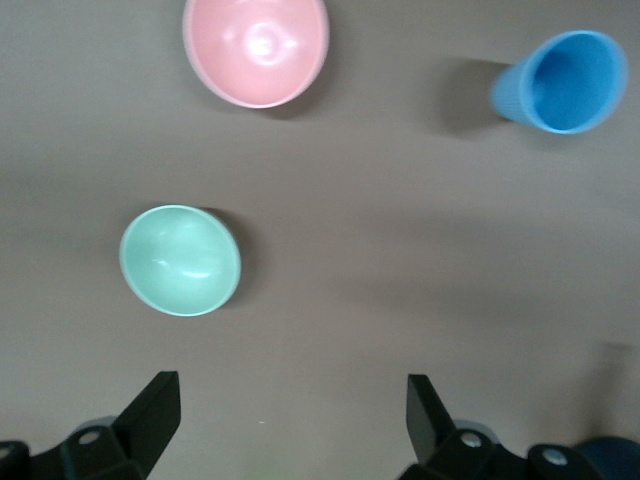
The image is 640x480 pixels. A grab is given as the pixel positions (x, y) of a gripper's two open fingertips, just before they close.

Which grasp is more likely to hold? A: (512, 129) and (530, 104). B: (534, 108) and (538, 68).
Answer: A

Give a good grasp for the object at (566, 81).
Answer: [[539, 137], [552, 34]]

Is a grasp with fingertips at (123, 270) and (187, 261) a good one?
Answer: Yes

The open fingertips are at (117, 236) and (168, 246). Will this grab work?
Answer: Yes

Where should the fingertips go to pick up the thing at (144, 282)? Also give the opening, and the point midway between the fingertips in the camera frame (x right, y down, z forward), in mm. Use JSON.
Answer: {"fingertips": [[192, 267], [233, 300]], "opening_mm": 65, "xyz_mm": [-135, 53, 478]}

